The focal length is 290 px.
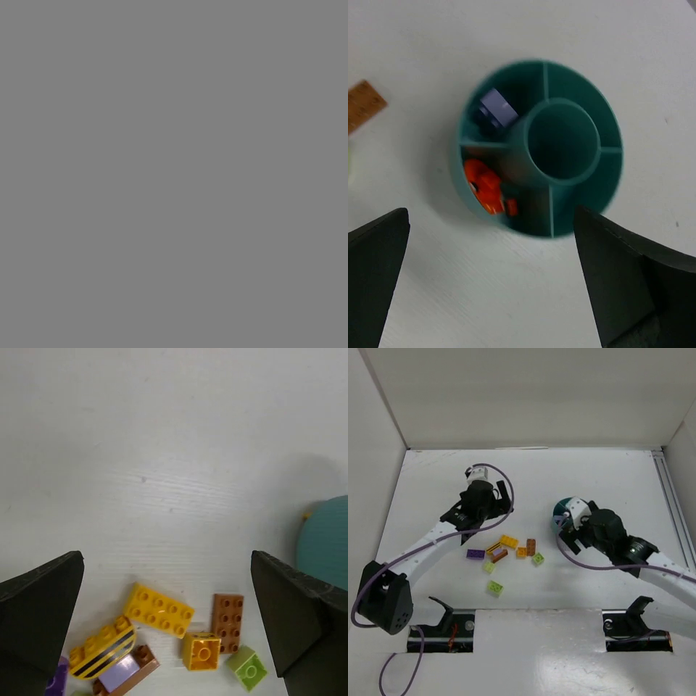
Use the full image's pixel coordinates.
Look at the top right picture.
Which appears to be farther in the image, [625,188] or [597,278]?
[625,188]

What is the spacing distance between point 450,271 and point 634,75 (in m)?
0.348

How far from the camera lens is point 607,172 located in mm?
269

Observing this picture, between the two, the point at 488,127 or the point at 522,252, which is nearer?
the point at 488,127

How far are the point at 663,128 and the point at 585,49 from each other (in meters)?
0.156

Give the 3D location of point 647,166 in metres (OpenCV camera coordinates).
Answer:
(0.168, -0.010, 0.396)

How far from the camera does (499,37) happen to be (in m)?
0.332

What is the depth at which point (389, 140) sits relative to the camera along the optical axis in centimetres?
27.5

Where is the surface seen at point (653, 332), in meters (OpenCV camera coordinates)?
(0.034, 0.041, 0.075)

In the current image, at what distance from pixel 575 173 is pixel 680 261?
0.503 feet

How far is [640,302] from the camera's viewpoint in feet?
0.263

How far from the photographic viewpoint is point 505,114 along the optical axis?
0.852 feet

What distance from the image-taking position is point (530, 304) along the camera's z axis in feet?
1.025

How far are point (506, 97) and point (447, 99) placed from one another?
69 mm

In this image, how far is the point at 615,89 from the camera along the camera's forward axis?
389 mm

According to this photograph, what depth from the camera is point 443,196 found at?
0.289m

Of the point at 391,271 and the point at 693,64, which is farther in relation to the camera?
the point at 693,64
